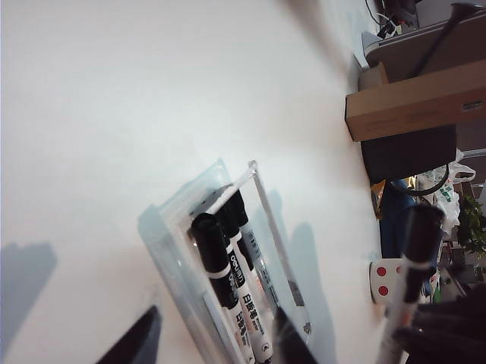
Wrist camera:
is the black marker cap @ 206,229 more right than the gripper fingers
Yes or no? No.
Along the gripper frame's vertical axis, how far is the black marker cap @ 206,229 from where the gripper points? Down 2.9 centimeters.
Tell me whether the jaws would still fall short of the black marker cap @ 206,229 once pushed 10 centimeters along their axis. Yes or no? No.
